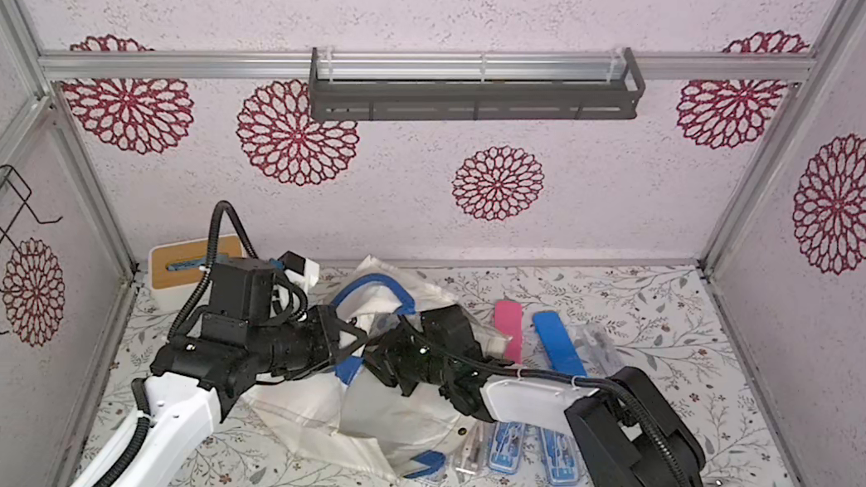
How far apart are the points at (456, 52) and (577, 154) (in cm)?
30.3
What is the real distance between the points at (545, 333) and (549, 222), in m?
0.242
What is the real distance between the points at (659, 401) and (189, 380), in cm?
45.1
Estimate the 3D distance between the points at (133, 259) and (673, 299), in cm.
107.9
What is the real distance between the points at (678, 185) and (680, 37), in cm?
29.1
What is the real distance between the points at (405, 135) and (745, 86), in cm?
55.7
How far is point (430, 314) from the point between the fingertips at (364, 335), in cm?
10.4
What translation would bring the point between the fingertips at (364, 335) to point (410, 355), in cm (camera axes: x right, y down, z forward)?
6.1, 3.1, 9.9
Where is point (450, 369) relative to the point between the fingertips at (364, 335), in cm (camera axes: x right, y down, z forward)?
11.3, 4.5, 2.2
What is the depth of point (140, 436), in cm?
49.6
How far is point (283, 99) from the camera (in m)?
1.012
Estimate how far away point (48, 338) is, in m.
1.022
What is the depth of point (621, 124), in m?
1.051
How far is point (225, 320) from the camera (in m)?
0.622
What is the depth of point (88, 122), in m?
1.036
